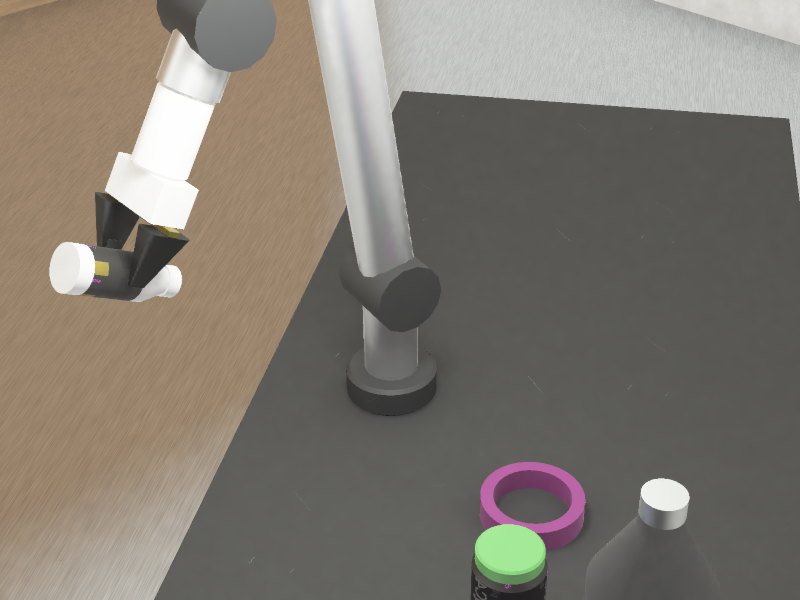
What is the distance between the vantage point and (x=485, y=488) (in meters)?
1.217

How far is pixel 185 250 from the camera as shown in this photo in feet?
9.456

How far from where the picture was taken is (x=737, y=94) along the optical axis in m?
3.563

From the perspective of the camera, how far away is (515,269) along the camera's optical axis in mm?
1596

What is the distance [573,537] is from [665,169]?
0.786 m

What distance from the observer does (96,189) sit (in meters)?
3.136

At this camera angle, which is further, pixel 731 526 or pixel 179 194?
pixel 731 526

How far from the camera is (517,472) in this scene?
123.8 cm

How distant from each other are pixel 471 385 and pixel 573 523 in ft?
0.850

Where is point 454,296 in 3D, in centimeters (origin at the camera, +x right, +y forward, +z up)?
(6.7, 154.6, 0.4)

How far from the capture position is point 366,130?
46.01 inches

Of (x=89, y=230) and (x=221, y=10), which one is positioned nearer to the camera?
(x=221, y=10)

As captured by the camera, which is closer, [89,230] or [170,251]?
[170,251]

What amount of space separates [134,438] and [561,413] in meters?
1.183

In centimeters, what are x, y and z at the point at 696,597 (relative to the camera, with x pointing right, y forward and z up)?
(18.8, 79.6, -18.9)

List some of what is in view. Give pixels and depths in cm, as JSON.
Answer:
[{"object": "bottle", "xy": [105, 274], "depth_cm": 109.2}]

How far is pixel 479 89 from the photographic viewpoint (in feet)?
11.860

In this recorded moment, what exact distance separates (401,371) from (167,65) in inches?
17.21
